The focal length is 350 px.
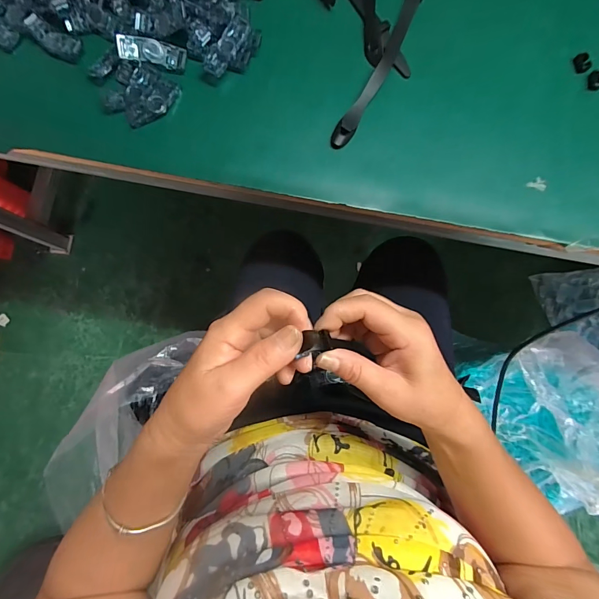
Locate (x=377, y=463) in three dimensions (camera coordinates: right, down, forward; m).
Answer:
(0.077, 0.164, 0.352)

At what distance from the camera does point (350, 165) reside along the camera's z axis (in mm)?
328

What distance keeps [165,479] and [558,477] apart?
0.73 metres

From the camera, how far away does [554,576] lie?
26.0 centimetres

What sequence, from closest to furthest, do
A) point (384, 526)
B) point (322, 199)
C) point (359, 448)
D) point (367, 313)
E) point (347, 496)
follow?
point (367, 313) < point (384, 526) < point (347, 496) < point (322, 199) < point (359, 448)

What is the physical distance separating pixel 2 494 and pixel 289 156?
1.24 metres

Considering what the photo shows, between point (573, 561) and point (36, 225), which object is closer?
point (573, 561)

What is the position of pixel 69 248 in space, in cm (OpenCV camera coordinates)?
(-70.0, -15.6, 101.3)

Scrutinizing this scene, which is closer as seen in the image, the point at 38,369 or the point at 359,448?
the point at 359,448

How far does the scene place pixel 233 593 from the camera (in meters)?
0.22

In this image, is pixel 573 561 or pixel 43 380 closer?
pixel 573 561

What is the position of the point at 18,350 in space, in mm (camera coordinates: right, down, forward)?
(-838, 151, 986)

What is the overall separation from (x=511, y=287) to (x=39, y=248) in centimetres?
146.3

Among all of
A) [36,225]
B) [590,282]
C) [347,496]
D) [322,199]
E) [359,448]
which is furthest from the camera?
[590,282]

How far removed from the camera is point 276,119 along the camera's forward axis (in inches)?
12.99

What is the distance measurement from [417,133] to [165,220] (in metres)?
0.86

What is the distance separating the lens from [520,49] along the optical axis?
360 millimetres

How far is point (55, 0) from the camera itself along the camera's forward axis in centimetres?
30.3

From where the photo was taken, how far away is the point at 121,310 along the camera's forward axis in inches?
40.26

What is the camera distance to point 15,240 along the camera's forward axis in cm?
97.5

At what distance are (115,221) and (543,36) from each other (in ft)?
3.38

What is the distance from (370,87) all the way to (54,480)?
620 millimetres

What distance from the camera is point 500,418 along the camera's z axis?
740 millimetres
